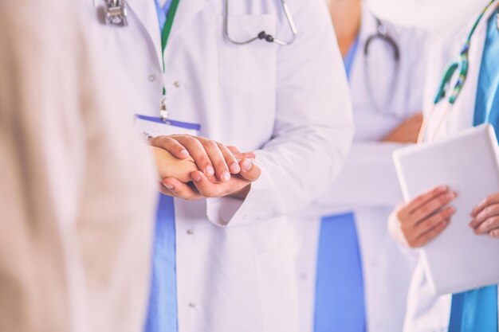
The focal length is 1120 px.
(1) I'd like the real length of the id badge, please.
A) 0.07 m
B) 0.16 m
C) 0.10 m
Solution: C
(2) What's the minimum gripper opening that fits around the lab coat pocket at pixel (247,56)?
A) 0.07 m
B) 0.23 m
C) 0.13 m
D) 0.04 m
Solution: C
(3) Estimate the real-world distance between the lab coat pocket at pixel (247,56) and the id badge at pixel (165,126).
A) 0.10 m
B) 0.20 m
Solution: B
